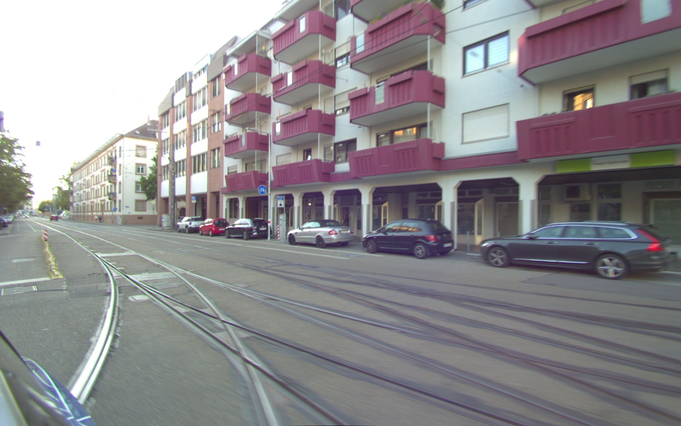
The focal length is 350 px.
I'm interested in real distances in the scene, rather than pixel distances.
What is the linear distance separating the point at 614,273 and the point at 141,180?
68905 millimetres

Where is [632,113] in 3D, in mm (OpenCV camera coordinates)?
(8125, -2613, 9680)

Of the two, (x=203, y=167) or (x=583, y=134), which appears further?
(x=203, y=167)

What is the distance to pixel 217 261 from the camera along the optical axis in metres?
12.2

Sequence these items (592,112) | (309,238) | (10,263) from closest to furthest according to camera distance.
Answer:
(592,112)
(10,263)
(309,238)

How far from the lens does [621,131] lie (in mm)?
9933

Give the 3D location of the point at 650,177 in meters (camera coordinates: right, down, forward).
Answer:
(11.94, -1.27, 13.42)

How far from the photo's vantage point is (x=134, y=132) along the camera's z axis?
63373 millimetres

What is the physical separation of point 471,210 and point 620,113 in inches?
356

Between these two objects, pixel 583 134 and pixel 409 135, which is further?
pixel 409 135

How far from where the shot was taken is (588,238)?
31.5ft

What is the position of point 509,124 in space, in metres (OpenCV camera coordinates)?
(6.65, -3.22, 13.47)

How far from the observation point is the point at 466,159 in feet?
46.7

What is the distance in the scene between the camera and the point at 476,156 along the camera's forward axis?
45.8 ft

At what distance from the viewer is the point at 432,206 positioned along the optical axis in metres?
20.1

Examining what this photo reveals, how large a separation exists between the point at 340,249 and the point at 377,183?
3.94 m

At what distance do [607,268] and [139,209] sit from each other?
68390 millimetres

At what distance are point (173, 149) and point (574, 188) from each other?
3672 cm

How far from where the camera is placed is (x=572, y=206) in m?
15.3

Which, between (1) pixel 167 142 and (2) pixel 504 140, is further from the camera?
(1) pixel 167 142

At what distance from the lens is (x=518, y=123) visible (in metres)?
13.3

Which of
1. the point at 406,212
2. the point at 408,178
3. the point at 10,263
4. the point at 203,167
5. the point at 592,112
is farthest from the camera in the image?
the point at 203,167

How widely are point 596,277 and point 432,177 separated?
788cm
